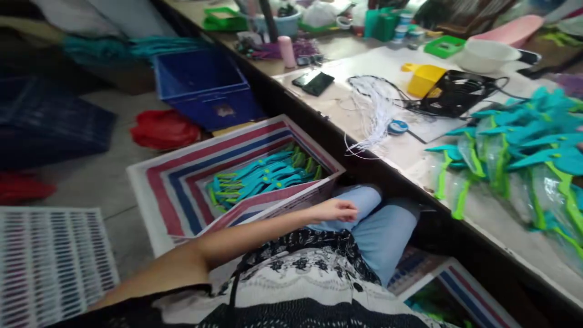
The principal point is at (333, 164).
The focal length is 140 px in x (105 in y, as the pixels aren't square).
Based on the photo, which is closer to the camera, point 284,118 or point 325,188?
point 284,118

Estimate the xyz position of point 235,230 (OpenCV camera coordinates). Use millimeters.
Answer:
(-179, 160, 264)

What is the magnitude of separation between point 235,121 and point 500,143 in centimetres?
122.8

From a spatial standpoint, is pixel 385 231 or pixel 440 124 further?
pixel 440 124

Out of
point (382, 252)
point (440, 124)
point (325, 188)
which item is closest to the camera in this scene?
point (382, 252)

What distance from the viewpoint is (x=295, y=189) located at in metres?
0.719

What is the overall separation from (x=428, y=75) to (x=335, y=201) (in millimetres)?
676

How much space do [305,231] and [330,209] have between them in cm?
14.7

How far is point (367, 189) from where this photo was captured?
0.524m

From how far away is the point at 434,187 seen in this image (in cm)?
39.7

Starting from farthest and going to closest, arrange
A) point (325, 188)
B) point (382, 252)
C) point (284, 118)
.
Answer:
point (325, 188) → point (284, 118) → point (382, 252)

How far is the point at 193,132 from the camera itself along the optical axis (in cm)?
85.7

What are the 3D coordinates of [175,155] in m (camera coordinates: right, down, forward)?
(-0.779, -0.059, 0.713)

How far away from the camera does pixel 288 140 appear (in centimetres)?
107.6

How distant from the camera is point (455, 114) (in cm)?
50.5

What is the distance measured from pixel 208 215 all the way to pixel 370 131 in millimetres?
1119

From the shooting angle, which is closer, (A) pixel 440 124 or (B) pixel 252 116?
(A) pixel 440 124

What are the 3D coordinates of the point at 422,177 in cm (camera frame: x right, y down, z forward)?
(25.5, 4.8, 41.3)

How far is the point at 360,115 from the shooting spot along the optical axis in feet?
1.673

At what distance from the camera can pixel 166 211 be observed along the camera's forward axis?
25.31 inches

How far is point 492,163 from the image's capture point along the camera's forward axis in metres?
0.361

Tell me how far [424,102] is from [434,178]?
0.368m

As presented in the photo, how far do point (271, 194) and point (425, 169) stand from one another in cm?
69.9
